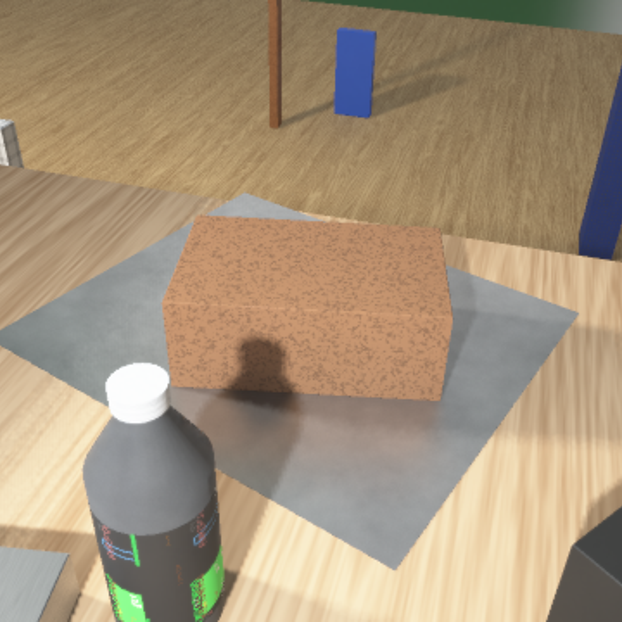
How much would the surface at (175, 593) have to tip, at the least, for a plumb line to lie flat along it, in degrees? 0
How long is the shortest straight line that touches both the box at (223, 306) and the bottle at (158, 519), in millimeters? 167
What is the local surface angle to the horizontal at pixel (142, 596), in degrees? 90
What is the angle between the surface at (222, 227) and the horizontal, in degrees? 0
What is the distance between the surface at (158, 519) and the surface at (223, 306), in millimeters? 236
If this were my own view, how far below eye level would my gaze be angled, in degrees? 35
